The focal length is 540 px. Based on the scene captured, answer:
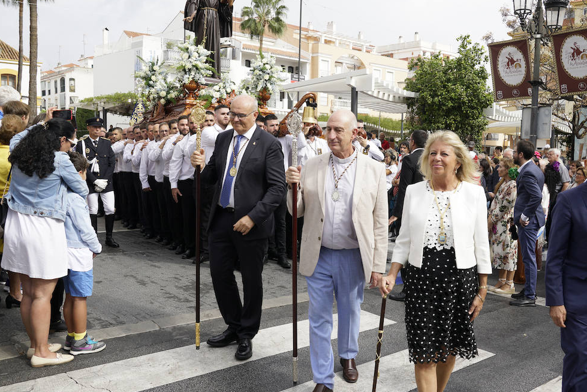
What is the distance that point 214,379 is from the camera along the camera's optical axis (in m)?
4.41

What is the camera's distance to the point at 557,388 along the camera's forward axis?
4.30 meters

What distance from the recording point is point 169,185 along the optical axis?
9.86m

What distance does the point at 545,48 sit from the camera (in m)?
22.0

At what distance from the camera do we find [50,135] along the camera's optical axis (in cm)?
461

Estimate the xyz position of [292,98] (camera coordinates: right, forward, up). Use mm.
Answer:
(-71, 48522, 8675)

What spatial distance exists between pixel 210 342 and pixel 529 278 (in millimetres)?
4302

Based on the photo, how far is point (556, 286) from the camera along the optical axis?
3.53m

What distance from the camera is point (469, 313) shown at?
11.3ft

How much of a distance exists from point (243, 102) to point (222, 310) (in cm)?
191

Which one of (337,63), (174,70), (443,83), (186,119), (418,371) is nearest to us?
(418,371)

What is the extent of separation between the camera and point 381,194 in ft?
13.7

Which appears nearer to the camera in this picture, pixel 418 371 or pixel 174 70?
pixel 418 371

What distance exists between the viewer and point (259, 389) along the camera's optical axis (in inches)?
167

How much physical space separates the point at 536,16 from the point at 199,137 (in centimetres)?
996

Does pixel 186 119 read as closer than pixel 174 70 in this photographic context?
Yes

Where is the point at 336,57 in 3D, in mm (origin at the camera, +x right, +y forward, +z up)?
(4909, 61028, 15582)

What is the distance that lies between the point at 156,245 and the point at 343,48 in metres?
56.1

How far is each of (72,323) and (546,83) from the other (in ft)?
66.5

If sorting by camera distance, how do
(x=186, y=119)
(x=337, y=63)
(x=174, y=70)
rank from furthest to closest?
(x=337, y=63) → (x=174, y=70) → (x=186, y=119)

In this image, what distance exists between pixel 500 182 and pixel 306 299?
11.6 feet

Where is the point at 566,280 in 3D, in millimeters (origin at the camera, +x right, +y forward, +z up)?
(1876, 3600, -576)

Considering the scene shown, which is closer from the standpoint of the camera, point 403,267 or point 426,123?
point 403,267
